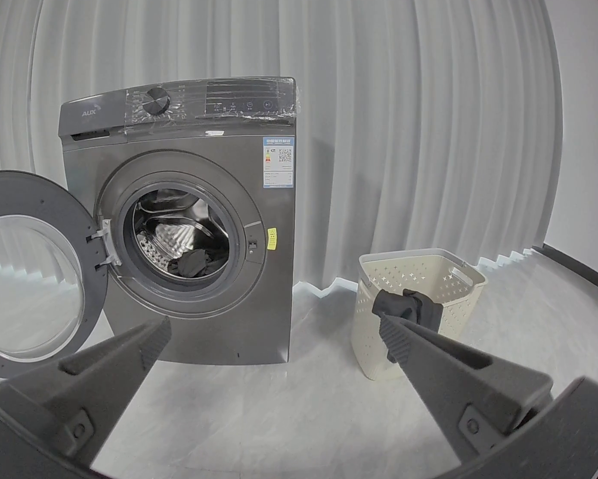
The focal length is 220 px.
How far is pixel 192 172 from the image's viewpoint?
1.431 feet

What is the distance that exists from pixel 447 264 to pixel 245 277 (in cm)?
70.6

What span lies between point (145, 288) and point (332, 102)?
2.964 feet

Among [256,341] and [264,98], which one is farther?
[256,341]

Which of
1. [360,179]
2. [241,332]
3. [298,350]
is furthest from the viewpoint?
[360,179]

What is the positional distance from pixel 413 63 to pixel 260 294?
1.085 meters

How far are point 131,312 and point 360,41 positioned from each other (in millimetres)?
1306

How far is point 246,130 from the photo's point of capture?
41.2cm

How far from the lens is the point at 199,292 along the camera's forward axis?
21.99 inches

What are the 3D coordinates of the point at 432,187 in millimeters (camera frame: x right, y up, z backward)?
(656, 234, -996)

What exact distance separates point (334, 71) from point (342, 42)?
0.140 metres

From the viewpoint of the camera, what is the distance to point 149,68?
617 millimetres

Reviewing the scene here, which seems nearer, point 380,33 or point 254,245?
point 254,245

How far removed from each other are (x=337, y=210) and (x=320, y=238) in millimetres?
149

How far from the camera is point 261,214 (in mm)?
493

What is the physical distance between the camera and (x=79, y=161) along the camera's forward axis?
0.359 m

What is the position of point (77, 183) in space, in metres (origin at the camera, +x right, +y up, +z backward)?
(-0.543, 0.121, -0.379)

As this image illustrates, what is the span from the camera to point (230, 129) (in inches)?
15.92

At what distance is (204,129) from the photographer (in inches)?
15.44

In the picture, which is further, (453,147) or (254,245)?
(453,147)

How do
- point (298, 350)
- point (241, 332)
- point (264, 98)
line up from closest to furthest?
point (264, 98), point (241, 332), point (298, 350)

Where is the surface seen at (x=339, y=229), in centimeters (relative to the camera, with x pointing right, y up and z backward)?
(19.0, 4.6, -104.1)

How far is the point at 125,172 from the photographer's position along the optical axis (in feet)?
1.325
